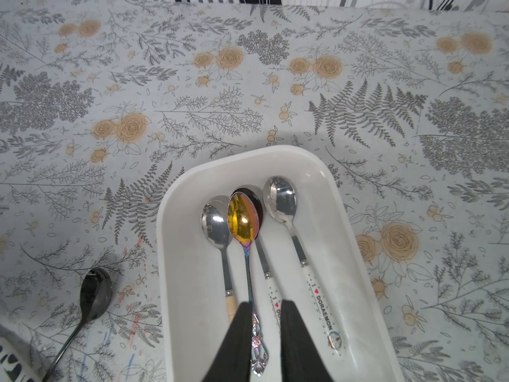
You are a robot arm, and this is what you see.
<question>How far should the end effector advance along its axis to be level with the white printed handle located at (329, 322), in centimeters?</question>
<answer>6.8 cm.</answer>
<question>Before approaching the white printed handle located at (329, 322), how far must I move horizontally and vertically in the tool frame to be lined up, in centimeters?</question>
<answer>Right: 5.9 cm, then down: 10.8 cm.</answer>
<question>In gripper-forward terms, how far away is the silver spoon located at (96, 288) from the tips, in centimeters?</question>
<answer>8.9 cm.</answer>
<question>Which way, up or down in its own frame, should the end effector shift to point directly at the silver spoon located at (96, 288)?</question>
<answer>Down.</answer>
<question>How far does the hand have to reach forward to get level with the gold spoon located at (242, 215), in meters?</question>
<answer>0.131 m.</answer>
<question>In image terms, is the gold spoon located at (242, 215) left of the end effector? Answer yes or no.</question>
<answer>Yes.</answer>
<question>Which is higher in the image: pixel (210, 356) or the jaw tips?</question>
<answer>The jaw tips.</answer>
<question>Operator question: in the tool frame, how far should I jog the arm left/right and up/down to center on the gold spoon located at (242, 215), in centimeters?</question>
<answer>Left: 2.7 cm, then down: 3.6 cm.</answer>
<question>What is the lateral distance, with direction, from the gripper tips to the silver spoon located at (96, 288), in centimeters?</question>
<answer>Left: 17.5 cm.</answer>
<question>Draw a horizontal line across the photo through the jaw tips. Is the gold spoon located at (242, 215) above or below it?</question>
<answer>Above.</answer>
